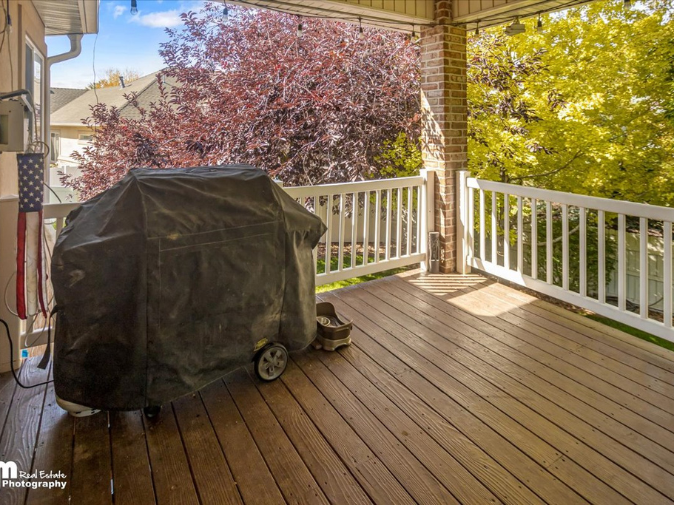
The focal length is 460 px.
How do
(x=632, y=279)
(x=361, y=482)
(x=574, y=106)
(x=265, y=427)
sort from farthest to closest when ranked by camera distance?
(x=632, y=279)
(x=574, y=106)
(x=265, y=427)
(x=361, y=482)

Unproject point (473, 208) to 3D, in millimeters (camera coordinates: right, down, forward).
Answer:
(1323, -433, 4427)

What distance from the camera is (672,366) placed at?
2.75m

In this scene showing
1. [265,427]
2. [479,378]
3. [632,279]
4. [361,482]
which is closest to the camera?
[361,482]

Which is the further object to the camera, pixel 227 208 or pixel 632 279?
pixel 632 279

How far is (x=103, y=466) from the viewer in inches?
76.5

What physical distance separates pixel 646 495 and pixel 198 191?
7.54 feet

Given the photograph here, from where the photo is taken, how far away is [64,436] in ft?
7.06

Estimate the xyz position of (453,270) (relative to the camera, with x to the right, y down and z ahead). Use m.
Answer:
(1.18, 0.19, 4.65)

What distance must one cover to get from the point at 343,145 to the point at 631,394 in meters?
4.28

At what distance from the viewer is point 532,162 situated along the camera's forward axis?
5.80 m

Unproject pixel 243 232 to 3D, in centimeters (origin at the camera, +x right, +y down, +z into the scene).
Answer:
(-48, -10, 235)

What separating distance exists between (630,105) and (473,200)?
385 centimetres

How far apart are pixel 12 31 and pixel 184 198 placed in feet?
5.95

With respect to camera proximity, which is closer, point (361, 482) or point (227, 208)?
point (361, 482)

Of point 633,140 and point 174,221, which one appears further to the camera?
point 633,140

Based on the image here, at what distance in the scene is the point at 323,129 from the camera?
19.0 ft

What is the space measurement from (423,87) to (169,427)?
12.4 feet

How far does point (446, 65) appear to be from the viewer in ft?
14.1

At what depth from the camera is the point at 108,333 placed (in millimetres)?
2013

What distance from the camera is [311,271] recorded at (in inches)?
110

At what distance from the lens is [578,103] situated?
19.6 feet

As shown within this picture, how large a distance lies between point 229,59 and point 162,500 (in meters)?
5.63
